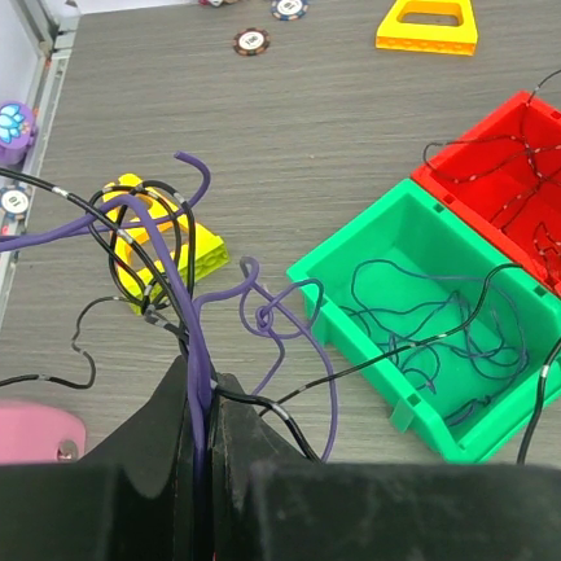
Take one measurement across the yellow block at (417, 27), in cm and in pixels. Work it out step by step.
Real size ~ 9.3 cm
Edges: (378, 27), (476, 27)
Apparent size = 476 - 378 = 98 px
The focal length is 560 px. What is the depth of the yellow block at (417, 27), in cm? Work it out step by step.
Depth = focal length * real size / apparent size = 560 * 9.3 / 98 = 53.1 cm
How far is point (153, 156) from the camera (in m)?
0.567
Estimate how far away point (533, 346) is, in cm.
39.8
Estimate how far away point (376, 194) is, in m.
0.505
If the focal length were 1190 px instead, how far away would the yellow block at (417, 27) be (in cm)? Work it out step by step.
Depth = focal length * real size / apparent size = 1190 * 9.3 / 98 = 112.9 cm
